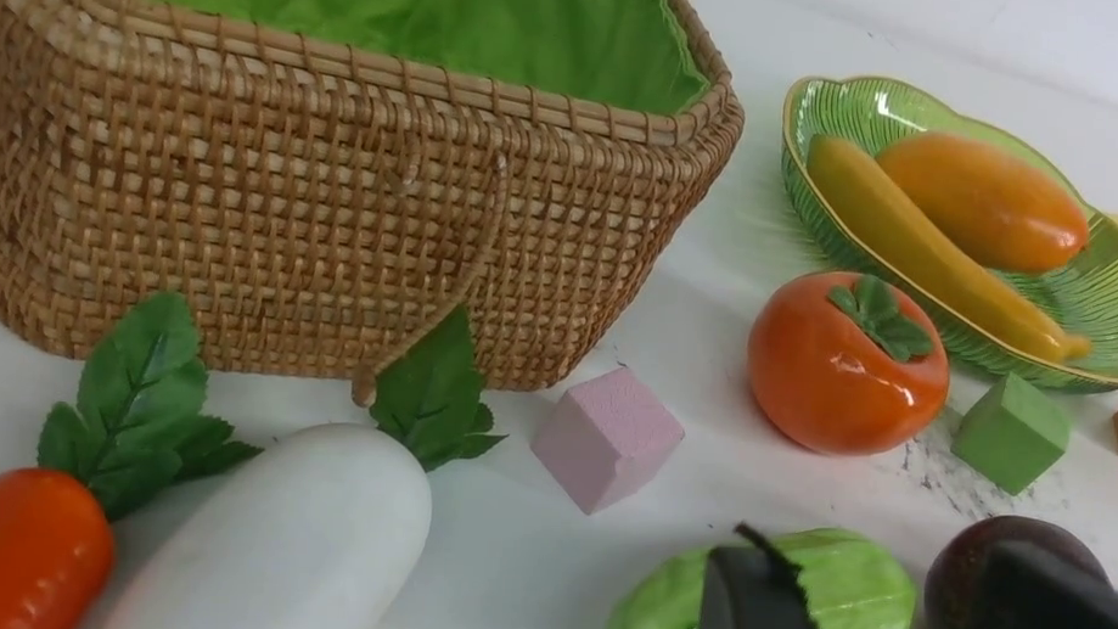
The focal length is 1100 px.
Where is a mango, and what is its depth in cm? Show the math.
Pixel: (993, 201)
Endpoints: (921, 133), (1062, 265)
Size in the image = sqrt((1062 - 921)^2 + (265 - 133)^2) = 193 px
Physical size ≈ 10.4 cm
Distance from the camera = focal length * physical size / size in the image = 1100 * 10.4 / 193 = 59.3 cm
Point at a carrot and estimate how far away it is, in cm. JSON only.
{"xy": [9, 578], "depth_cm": 26.3}
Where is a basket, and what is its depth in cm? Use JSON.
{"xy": [332, 185], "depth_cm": 32.9}
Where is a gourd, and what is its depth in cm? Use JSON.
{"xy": [246, 611], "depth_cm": 27.1}
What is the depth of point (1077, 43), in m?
0.827
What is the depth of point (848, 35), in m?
0.836
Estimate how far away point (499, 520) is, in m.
0.382
